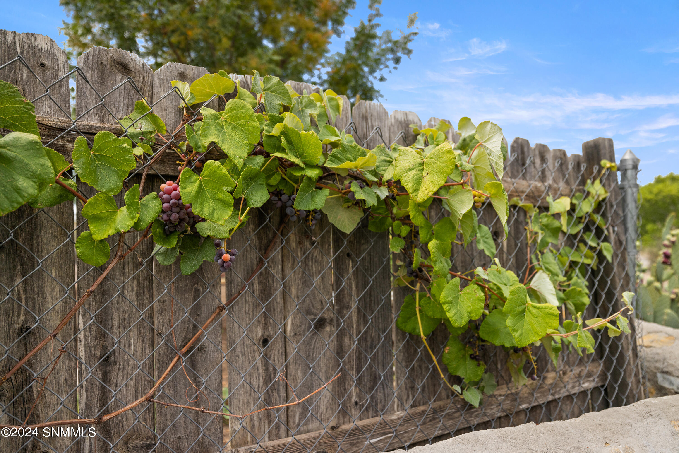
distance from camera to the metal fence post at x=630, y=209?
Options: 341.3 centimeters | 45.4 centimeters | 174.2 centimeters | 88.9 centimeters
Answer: 174.2 centimeters
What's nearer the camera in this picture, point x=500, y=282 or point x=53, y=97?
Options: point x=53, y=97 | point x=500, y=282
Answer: point x=53, y=97
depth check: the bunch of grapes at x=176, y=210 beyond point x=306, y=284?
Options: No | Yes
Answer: No
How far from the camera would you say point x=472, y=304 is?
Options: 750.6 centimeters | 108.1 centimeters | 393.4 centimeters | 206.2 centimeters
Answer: 108.1 centimeters
